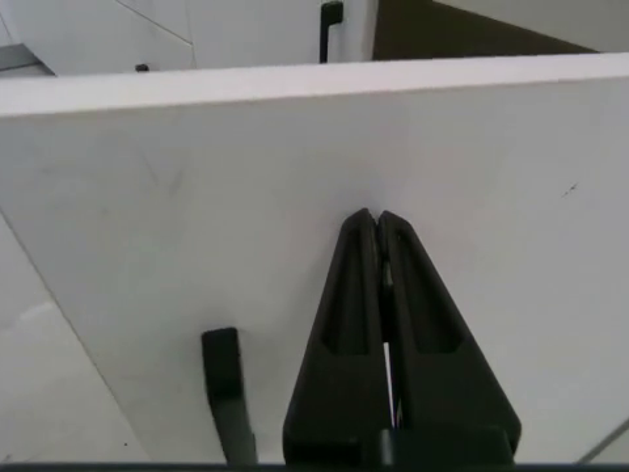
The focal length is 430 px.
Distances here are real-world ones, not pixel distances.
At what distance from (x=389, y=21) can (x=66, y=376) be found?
33.18 inches

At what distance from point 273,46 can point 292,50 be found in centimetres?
4.6

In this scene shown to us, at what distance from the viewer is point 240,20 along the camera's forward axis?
0.632m

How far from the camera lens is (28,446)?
739 mm

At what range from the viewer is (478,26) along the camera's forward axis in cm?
33.9

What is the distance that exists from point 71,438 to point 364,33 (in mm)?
790

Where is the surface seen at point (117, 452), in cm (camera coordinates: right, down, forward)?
(-32.3, 35.7, 72.0)

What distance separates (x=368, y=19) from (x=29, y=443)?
0.836m

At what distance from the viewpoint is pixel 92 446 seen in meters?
0.743

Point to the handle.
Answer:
(227,392)

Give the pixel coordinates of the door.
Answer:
(193, 198)

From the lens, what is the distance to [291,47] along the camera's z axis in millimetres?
563

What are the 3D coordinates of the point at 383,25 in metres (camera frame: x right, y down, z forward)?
(0.068, -0.207, 0.414)

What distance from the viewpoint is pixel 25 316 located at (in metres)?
0.943

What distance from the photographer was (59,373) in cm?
84.7

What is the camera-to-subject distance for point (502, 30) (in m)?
0.326
